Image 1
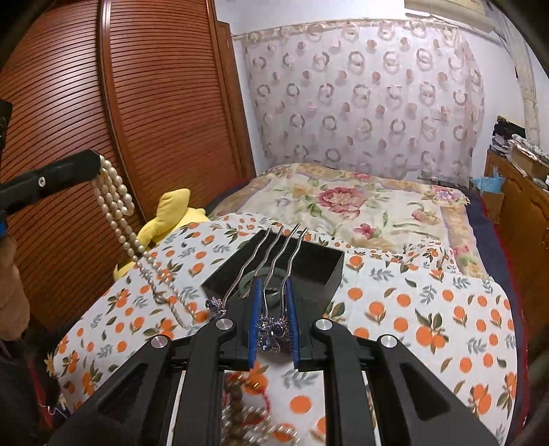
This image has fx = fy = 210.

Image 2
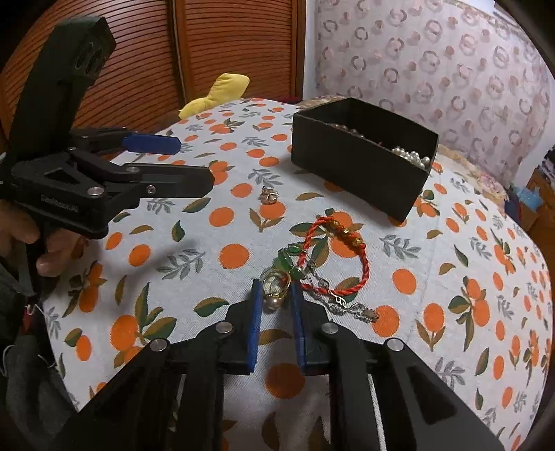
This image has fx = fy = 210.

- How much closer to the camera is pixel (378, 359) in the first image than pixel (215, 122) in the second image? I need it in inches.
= 9.6
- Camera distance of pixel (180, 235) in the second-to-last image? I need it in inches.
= 17.5
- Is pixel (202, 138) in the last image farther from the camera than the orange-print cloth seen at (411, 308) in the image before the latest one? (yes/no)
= yes
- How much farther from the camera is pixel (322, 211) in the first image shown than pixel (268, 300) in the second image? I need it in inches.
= 33.4
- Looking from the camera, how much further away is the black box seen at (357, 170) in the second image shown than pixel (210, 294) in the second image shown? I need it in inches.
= 1.4
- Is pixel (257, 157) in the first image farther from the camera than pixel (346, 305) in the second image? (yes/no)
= yes
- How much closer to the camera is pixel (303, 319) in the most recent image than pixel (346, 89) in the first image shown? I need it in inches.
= 55.5
